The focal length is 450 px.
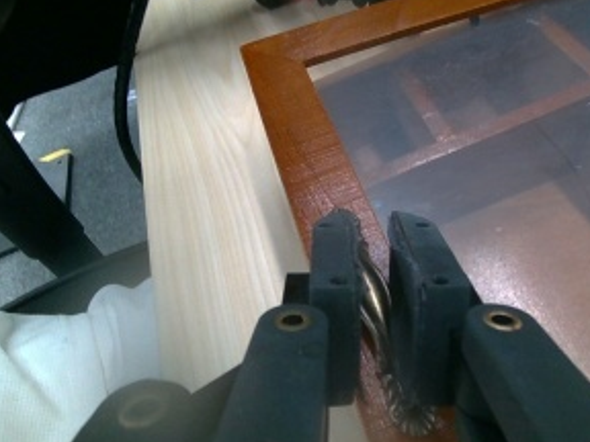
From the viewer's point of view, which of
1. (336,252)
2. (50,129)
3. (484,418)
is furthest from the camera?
(50,129)

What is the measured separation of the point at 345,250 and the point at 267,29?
0.30 meters

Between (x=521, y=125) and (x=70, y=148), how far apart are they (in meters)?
1.70

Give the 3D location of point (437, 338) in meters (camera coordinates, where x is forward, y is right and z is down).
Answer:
(0.079, 0.026, 0.021)

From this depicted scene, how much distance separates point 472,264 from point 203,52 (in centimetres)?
27.6

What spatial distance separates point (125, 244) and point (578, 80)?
4.102 ft

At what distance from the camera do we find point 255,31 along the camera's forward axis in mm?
349

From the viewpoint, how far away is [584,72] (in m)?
0.20

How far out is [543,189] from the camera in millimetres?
182

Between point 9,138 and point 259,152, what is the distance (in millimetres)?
244

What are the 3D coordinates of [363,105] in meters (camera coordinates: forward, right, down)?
(0.215, 0.034, -0.056)

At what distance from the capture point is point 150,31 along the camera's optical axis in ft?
1.31

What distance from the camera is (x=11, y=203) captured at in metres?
0.42

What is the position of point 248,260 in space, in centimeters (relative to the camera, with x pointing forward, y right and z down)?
(23.5, -2.3, 2.1)

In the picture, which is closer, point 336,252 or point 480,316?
point 480,316

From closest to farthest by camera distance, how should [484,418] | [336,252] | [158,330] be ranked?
[484,418], [336,252], [158,330]

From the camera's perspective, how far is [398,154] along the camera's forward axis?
0.20 meters

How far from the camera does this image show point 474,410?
0.235ft

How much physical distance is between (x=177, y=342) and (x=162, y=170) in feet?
0.39

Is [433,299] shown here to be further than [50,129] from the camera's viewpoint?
No

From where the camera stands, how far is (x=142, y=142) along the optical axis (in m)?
0.32

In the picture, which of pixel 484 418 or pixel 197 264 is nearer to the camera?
pixel 484 418

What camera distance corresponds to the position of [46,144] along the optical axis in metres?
1.69
